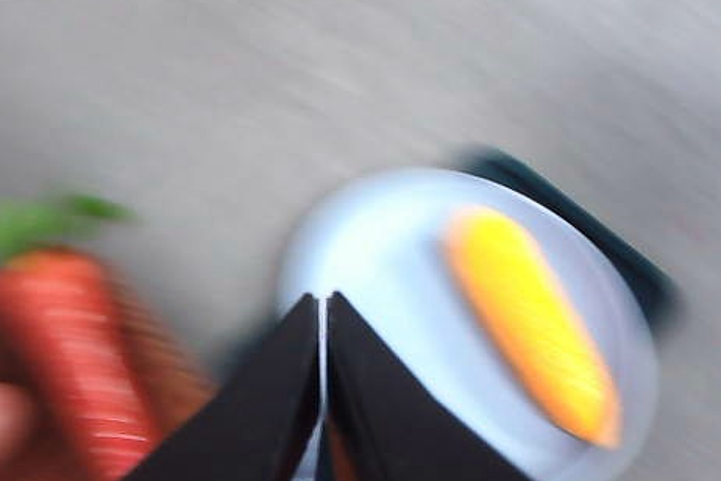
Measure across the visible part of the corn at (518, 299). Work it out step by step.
True size ≈ 16.4 cm
Edge pixels: (466, 211), (604, 445)
Size in pixels = √((604 - 466)² + (445 - 211)²) = 272 px
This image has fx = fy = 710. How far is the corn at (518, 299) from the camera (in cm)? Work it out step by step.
Distance from the camera = focal length × true size / size in pixels = 710 × 16.4 / 272 = 42.8 cm
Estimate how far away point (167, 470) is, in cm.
7.2
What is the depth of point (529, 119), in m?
0.566
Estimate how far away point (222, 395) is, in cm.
8.7
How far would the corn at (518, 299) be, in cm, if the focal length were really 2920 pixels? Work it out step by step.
Distance from the camera = focal length × true size / size in pixels = 2920 × 16.4 / 272 = 176.1 cm
